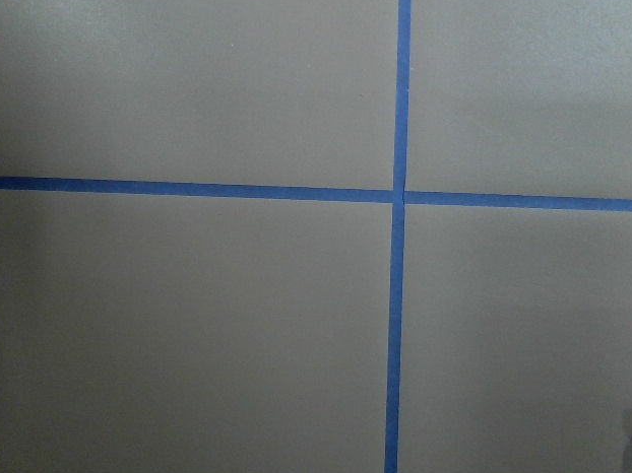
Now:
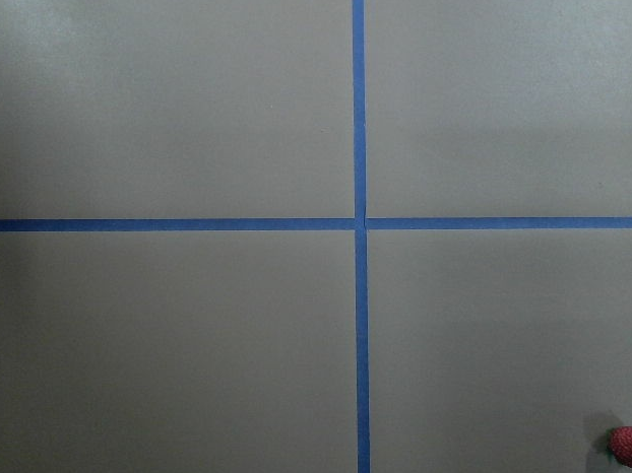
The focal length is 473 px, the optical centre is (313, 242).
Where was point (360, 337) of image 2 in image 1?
[393, 317]
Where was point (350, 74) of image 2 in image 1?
[394, 34]
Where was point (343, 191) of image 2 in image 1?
[382, 161]
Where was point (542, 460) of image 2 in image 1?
[578, 453]
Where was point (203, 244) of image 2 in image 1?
[230, 211]
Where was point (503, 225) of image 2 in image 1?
[550, 205]
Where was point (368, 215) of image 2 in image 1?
[407, 188]
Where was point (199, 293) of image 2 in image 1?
[224, 264]
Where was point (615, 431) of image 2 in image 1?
out of view
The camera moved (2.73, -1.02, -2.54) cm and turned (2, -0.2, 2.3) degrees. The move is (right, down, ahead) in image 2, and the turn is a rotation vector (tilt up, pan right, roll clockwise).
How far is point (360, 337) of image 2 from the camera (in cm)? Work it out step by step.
In image 1: (393, 317)
Lens distortion: small
With the camera's turn undone = (393, 317) rotated by (-2, 0.2, -2.3) degrees = (398, 331)
Parallax in x = 398 - 360 = 38 px
Pixels from centre = 398 - 313 = 85 px
Depth = (focal length * move right - pixels from centre * move ahead) / parallax = (473 * 2.73 - 85 * (-2.54)) / 38 = (1291.29 - (-215.9)) / 38 = 1507.19 / 38 = 39.7 cm
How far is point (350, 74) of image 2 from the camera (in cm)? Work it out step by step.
In image 1: (394, 34)
Lens distortion: small
With the camera's turn undone = (394, 34) rotated by (-2, 0.2, -2.3) degrees = (387, 50)
Parallax in x = 387 - 350 = 37 px
Pixels from centre = 387 - 313 = 74 px
Depth = (focal length * move right - pixels from centre * move ahead) / parallax = (473 * 2.73 - 74 * (-2.54)) / 37 = (1291.29 - (-187.96)) / 37 = 1479.25 / 37 = 40.0 cm
